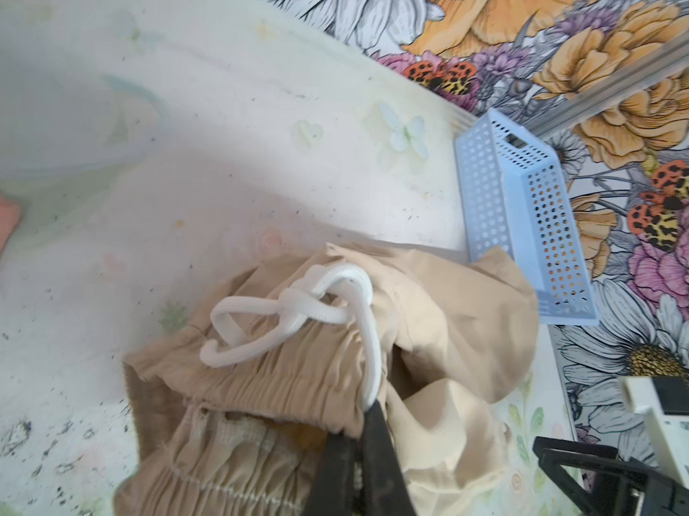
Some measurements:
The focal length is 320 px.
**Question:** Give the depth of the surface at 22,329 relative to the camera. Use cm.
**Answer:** 23.2 centimeters.

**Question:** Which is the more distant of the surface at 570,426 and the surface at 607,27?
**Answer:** The surface at 570,426.

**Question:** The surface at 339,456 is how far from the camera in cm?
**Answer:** 7.4 centimeters.

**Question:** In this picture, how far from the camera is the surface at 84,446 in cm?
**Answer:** 23.6 centimeters.

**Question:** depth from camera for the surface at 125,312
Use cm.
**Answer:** 26.4 centimeters.

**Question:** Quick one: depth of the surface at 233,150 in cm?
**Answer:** 34.5 centimeters.

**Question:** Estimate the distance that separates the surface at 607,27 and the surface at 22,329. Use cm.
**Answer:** 82.2 centimeters.

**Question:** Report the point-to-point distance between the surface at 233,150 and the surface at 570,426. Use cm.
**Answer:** 70.8 centimeters.

